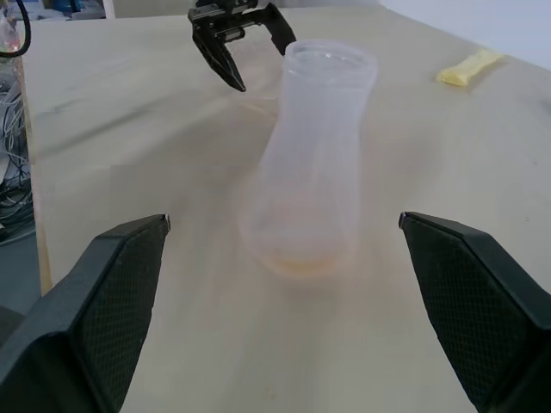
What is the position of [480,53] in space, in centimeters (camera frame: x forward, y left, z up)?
(61.2, -38.3, 27.8)

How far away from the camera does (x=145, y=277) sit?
0.081 m

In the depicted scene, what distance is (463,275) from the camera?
71 millimetres

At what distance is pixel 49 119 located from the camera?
0.363 m

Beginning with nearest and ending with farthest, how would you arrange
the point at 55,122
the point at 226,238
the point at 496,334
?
the point at 496,334 → the point at 226,238 → the point at 55,122

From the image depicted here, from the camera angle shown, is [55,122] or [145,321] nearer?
[145,321]

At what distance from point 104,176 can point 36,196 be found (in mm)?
55

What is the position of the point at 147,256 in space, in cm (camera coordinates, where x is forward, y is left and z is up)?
(8.4, 3.1, -1.3)

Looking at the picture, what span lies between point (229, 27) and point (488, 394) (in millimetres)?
370

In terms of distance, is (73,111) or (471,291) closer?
(471,291)

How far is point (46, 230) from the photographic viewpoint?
253 millimetres

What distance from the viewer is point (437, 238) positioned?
8.2 centimetres

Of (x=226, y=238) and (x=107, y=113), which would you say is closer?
(x=226, y=238)

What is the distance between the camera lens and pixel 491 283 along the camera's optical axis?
0.209 feet

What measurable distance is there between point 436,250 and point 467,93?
529 millimetres

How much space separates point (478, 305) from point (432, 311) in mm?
19

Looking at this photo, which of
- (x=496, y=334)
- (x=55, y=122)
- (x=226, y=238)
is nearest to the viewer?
(x=496, y=334)

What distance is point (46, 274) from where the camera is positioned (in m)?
0.225

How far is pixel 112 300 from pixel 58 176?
287 millimetres

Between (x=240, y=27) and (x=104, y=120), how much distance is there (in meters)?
0.178

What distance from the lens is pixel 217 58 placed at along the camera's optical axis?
35.3 centimetres

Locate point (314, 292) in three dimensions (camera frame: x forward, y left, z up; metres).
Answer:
(0.228, -0.029, -0.058)

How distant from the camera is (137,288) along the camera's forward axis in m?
0.075
